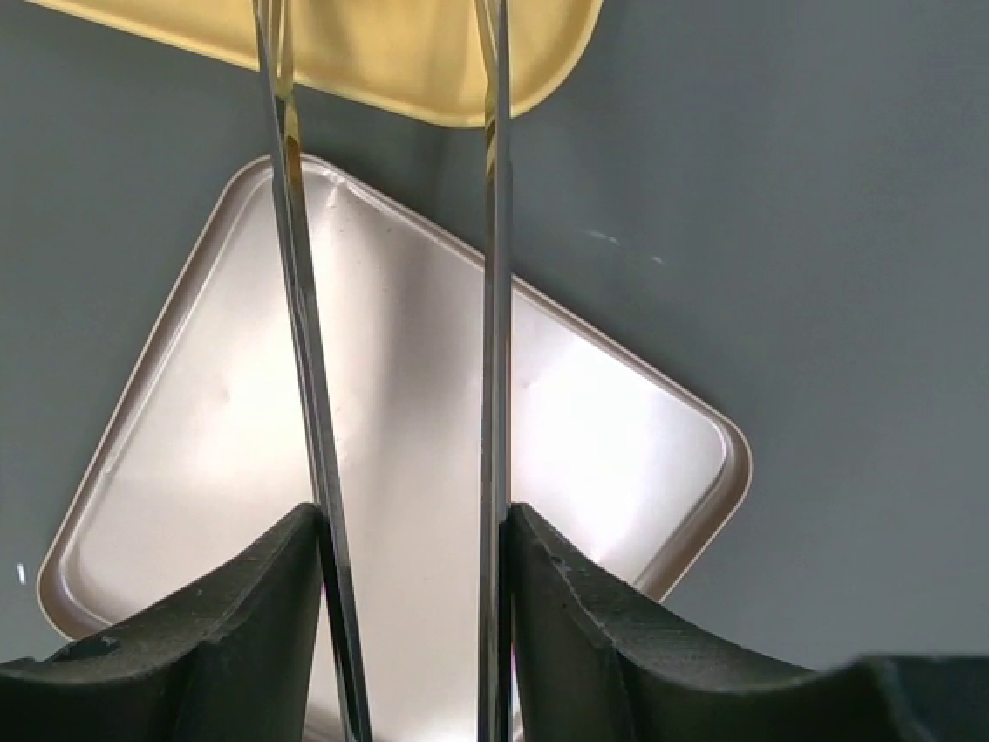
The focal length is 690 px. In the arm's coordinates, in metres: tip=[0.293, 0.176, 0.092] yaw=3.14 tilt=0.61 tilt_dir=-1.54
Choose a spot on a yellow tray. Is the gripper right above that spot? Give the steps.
Yellow tray: at (405, 56)
Spot straight below the gripper: (422, 425)
Error right in the image ≈ -0.005 m
Error up in the image ≈ 0.108 m
Image right, in the arm's axes = (cos(yaw), sin(yaw)) = (cos(3.14), sin(3.14)) = (-1.000, 0.002)
Image up, in the arm's axes = (-sin(yaw), cos(yaw)) = (-0.002, -1.000)
Move = error right × image right + error up × image up = -0.005 × (-1.000, 0.002) + 0.108 × (-0.002, -1.000) = (0.005, -0.108) m
New position = tip + move = (0.293, 0.176) + (0.005, -0.108) = (0.298, 0.068) m
Length of the move = √(0.005² + (-0.108)²) = 0.108 m
Lined up (within 0.02 m)? 0.108 ≥ 0.02, so no
